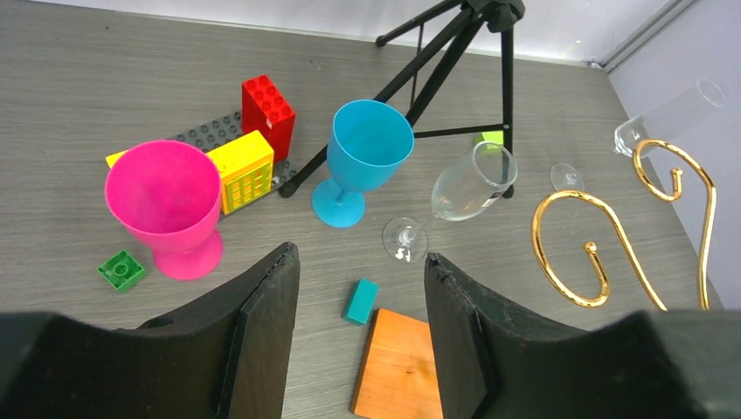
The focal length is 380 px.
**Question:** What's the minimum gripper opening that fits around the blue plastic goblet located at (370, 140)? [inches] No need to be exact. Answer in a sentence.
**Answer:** The breadth of the blue plastic goblet located at (370, 140) is about 3 inches.

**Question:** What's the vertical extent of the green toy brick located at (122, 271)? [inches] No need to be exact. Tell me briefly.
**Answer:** The green toy brick located at (122, 271) stands 1 inch high.

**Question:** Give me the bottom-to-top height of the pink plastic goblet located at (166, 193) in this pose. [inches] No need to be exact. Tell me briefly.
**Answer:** The pink plastic goblet located at (166, 193) stands 6 inches high.

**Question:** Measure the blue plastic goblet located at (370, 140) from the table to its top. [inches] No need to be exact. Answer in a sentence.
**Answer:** As it sits, the blue plastic goblet located at (370, 140) is 6 inches tall.

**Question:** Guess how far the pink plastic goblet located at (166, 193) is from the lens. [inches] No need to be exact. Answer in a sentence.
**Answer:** The estimated depth of the pink plastic goblet located at (166, 193) from the camera is 14 inches.

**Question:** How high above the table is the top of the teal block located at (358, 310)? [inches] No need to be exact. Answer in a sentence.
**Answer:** Measured up from the table, the highest point of the teal block located at (358, 310) is at 1 inch.

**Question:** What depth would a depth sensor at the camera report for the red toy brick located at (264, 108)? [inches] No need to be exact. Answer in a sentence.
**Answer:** The red toy brick located at (264, 108) appears at a camera distance of 17 inches.

